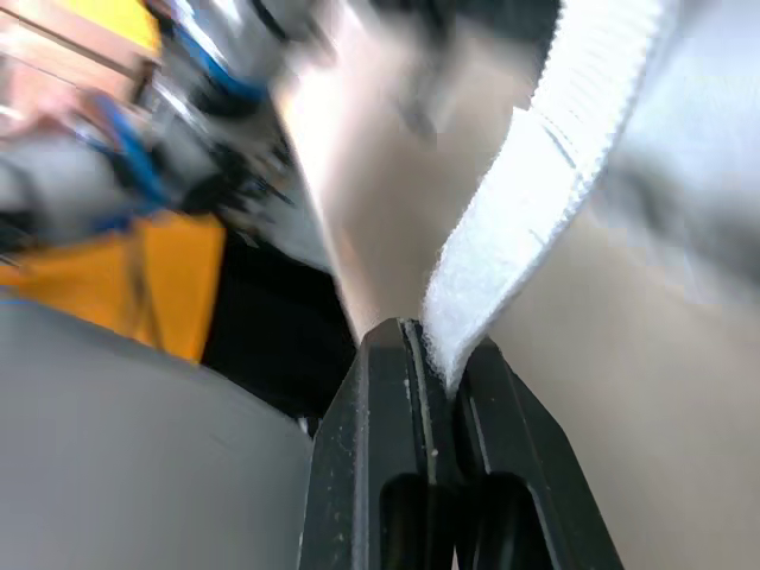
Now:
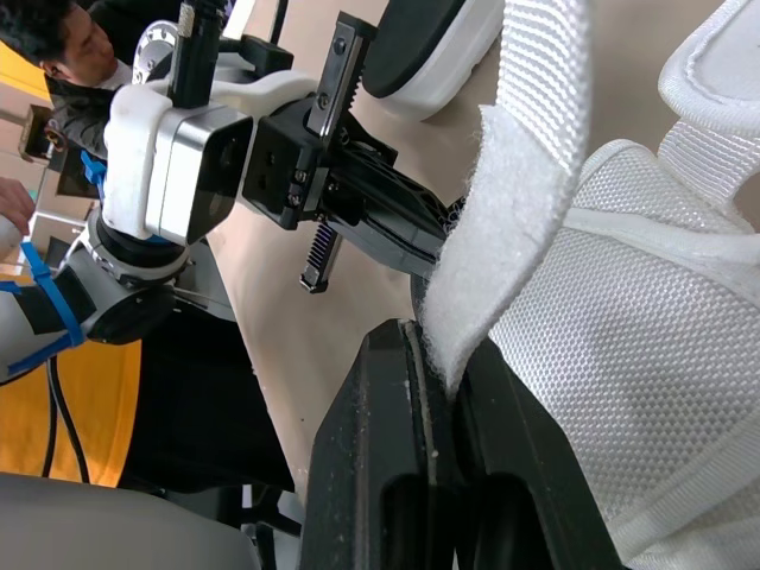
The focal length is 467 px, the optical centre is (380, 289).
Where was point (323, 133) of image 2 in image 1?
out of view
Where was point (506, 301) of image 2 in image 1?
on the gripper
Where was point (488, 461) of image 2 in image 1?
on the gripper
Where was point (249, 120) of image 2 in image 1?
out of view
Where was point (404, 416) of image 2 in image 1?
on the gripper
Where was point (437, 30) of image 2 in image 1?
out of view
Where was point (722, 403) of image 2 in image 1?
out of view
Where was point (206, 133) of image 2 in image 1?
out of view
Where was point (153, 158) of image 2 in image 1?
out of view
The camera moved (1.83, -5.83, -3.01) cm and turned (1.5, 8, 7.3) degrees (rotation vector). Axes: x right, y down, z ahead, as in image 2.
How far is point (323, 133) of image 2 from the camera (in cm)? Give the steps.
In image 1: out of view, so can't triangulate
Depth ≈ 17.7 cm
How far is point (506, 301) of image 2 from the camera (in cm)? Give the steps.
In image 1: it moves with the camera, so can't triangulate
Depth ≈ 6.2 cm
